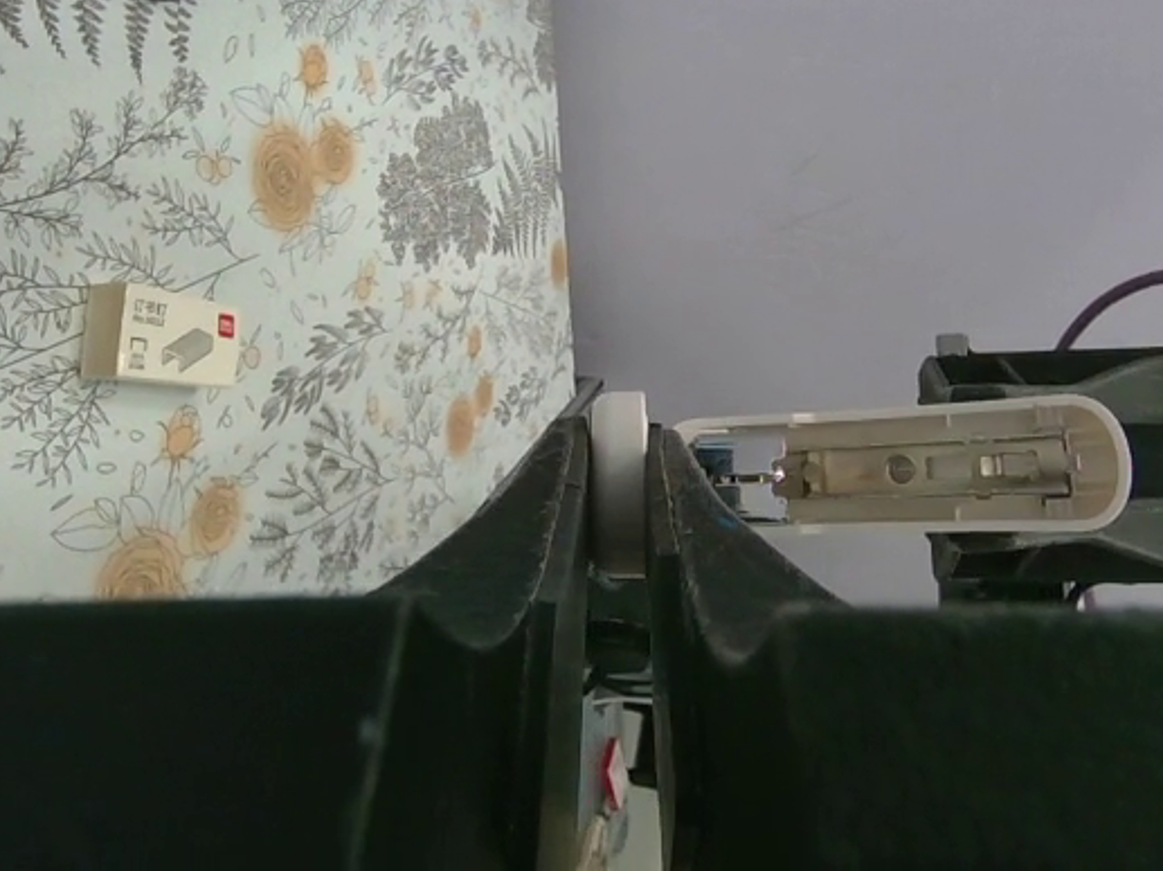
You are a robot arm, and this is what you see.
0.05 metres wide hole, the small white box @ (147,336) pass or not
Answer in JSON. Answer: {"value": true}
